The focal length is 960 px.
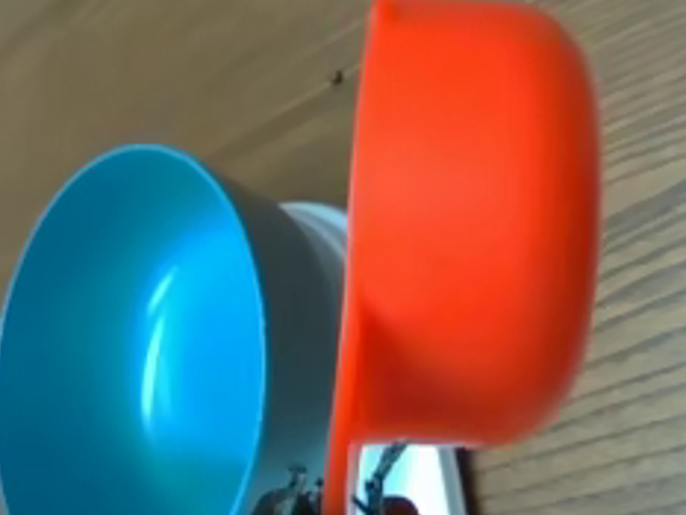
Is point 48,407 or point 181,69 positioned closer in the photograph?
point 48,407

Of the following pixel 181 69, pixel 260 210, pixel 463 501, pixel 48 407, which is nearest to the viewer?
pixel 260 210

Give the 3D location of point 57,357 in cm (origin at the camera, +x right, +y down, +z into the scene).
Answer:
(-12.1, 4.2, 41.3)

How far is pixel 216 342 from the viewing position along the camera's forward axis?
0.41 m

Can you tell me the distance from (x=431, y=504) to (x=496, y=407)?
0.26m

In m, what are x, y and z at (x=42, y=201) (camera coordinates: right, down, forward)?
(-0.187, -0.036, 0.601)

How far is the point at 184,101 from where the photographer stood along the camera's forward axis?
0.52m

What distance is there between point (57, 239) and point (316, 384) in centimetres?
14.5

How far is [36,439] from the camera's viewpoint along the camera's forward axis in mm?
401

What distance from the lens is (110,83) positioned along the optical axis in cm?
57.0

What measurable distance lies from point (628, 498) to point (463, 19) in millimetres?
256

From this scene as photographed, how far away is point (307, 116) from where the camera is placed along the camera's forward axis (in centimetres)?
44.7

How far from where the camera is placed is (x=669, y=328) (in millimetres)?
313

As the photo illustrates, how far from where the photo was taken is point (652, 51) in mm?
330

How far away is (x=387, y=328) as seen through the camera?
0.293ft

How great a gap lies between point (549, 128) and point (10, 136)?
2.001 feet

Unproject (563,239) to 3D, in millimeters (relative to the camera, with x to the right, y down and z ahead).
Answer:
(21, -2, 90)

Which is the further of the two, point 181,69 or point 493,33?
point 181,69

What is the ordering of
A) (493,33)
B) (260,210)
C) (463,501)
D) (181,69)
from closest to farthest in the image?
(493,33) < (260,210) < (463,501) < (181,69)

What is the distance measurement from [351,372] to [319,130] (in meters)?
0.36

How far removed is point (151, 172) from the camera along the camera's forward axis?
36.6 cm

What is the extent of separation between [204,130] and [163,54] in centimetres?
6.7
